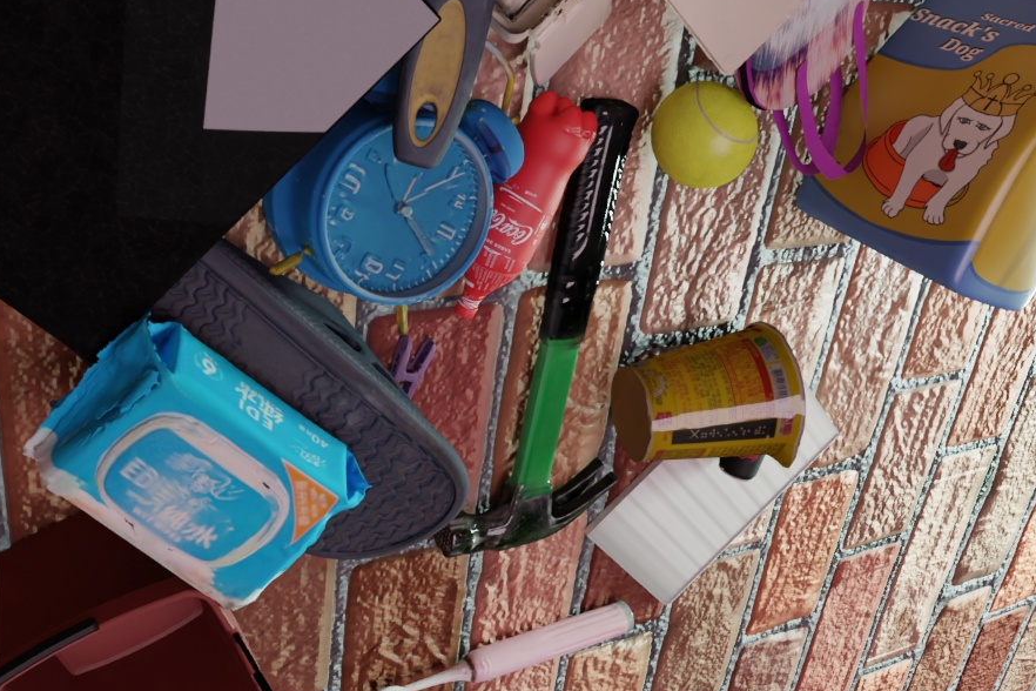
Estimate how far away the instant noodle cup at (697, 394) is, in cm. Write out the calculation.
Opposite edges: (610, 394), (805, 394)
Physical size ≈ 13.8 cm
Size in pixels = 805 - 610 = 195 px
Focal length ≈ 1080 px
Depth = focal length × physical size / size in pixels = 1080 × 13.8 / 195 = 76.4 cm
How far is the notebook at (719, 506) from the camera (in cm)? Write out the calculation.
Opposite edges: (628, 574), (812, 393)
Physical size ≈ 20.9 cm
Size in pixels = √((812 - 628)² + (574 - 393)²) = 258 px
Depth = focal length × physical size / size in pixels = 1080 × 20.9 / 258 = 87.5 cm
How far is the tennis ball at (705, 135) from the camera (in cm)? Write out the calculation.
Opposite edges: (651, 134), (760, 134)
Physical size ≈ 6.7 cm
Size in pixels = 760 - 651 = 109 px
Depth = focal length × physical size / size in pixels = 1080 × 6.7 / 109 = 66.4 cm
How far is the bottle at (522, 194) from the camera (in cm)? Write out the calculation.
Opposite edges: (572, 101), (460, 316)
Physical size ≈ 14.2 cm
Size in pixels = √((572 - 460)² + (316 - 101)²) = 242 px
Depth = focal length × physical size / size in pixels = 1080 × 14.2 / 242 = 63.4 cm
